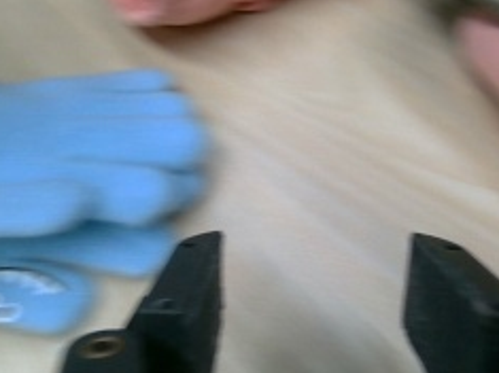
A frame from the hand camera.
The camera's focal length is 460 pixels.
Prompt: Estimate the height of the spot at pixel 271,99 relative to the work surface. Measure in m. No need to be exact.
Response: About 0.00m

